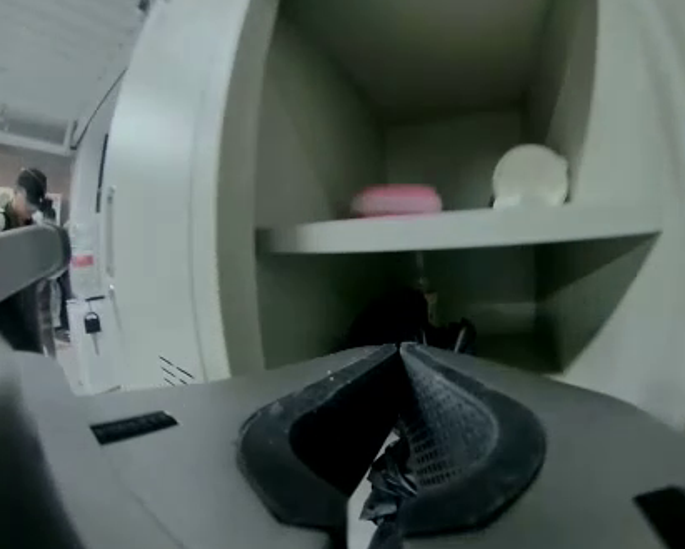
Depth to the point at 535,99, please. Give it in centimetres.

24.7 centimetres.

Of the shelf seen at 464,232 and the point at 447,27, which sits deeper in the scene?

The point at 447,27.

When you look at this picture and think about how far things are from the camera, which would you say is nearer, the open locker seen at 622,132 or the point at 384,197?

The open locker seen at 622,132.

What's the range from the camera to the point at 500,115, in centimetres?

35.8 centimetres.

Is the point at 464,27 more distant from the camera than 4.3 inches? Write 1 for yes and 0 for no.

1

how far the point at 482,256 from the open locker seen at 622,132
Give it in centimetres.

35.5 centimetres.

